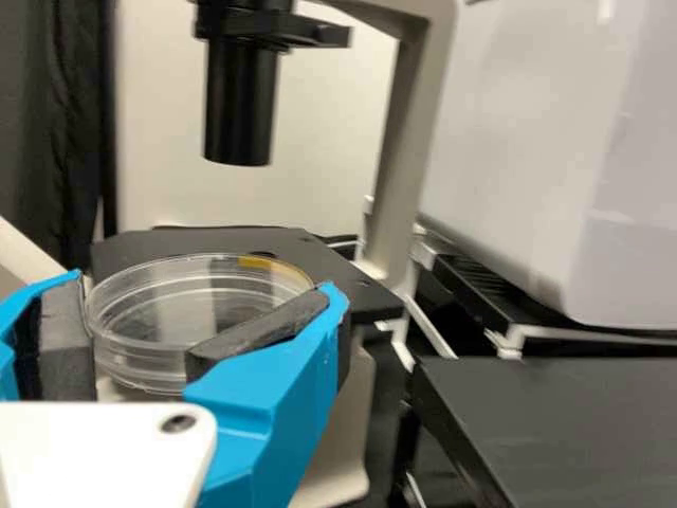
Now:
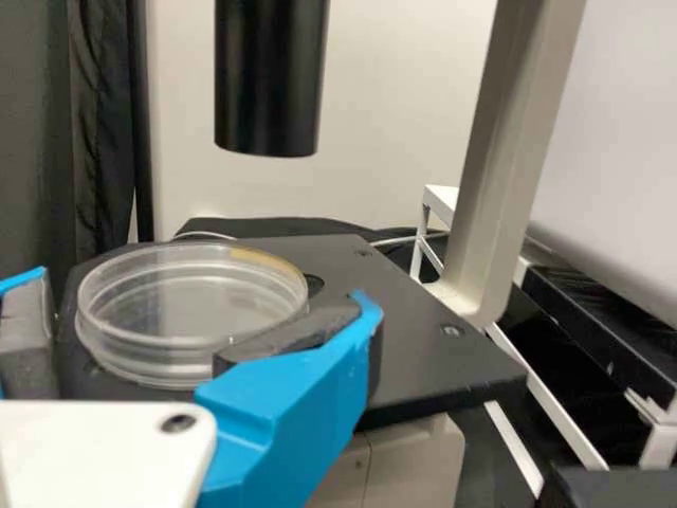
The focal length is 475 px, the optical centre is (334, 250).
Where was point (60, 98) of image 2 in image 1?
[35, 117]
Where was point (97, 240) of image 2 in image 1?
[63, 247]
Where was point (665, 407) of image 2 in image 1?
[505, 336]
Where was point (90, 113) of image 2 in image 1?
[60, 130]
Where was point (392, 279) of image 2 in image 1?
[325, 255]
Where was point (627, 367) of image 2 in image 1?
[488, 314]
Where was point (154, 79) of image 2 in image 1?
[121, 101]
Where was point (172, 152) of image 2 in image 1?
[137, 167]
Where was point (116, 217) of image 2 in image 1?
[82, 226]
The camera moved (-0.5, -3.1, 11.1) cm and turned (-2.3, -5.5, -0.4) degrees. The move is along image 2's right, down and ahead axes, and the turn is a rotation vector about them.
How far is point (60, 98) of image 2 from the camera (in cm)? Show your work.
Match in image 1: (35, 117)
Lens distortion: small
Without the rotation = (35, 117) rotated by (2.3, 5.5, 0.4) degrees = (93, 102)
Shift in x = 93 − 60 = 33 px
Pixels from centre = 93 − 334 = -241 px
Depth = (focal length × move right − pixels from centre × move ahead) ÷ shift = (475 × (-0.5) − (-241) × 11.1) ÷ 33 = (-237.5 − (-2675.1)) ÷ 33 = 2437.6 ÷ 33 = 73.9 cm
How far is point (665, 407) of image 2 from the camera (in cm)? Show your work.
Match in image 1: (505, 336)
Lens distortion: small
Without the rotation = (505, 336) rotated by (2.3, 5.5, 0.4) degrees = (557, 321)
Shift in x = 557 − 665 = -108 px
Pixels from centre = 557 − 334 = 223 px
Depth = (focal length × move right − pixels from centre × move ahead) ÷ shift = (475 × (-0.5) − 223 × 11.1) ÷ (-108) = (-237.5 − 2475.3) ÷ (-108) = -2712.8 ÷ (-108) = 25.1 cm
